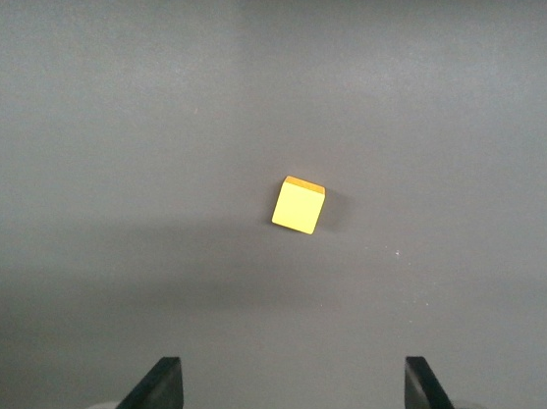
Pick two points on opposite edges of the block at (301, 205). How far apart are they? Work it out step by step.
Actual span ≈ 5.3 cm
Opposite edges: (277, 198), (321, 212)
Apparent span = √((321 − 277)² + (212 − 198)²) = 46 px
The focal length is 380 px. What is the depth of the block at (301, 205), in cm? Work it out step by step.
Distance from the camera = focal length × actual span / apparent span = 380 × 5.3 / 46 = 43.8 cm
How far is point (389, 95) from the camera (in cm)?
45.1
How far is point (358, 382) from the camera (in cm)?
56.8
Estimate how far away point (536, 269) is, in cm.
51.2
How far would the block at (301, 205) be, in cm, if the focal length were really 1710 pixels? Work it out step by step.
Distance from the camera = focal length × actual span / apparent span = 1710 × 5.3 / 46 = 197.0 cm
